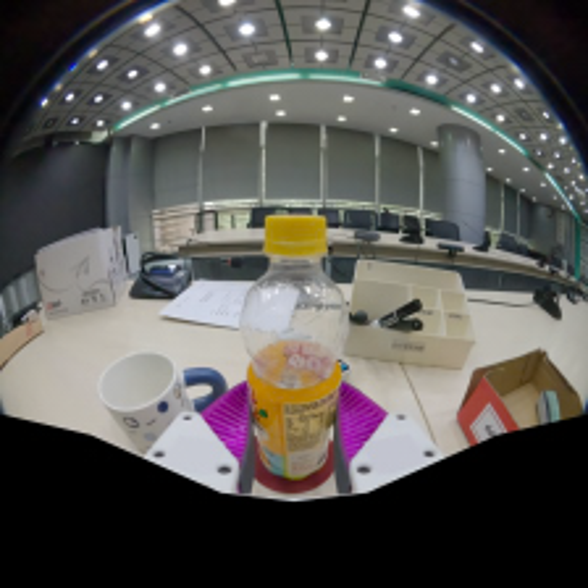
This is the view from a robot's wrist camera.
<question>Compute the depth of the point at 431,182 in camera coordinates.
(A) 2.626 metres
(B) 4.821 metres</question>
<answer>B</answer>
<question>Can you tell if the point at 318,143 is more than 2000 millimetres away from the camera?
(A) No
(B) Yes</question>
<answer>B</answer>
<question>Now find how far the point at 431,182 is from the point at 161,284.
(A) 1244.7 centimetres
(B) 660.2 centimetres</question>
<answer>B</answer>
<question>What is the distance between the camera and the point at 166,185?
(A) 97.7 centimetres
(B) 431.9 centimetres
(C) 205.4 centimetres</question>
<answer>B</answer>
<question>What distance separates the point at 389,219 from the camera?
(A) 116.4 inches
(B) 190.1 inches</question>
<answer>B</answer>
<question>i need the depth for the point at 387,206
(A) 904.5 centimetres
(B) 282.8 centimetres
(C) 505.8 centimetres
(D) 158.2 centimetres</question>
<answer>C</answer>
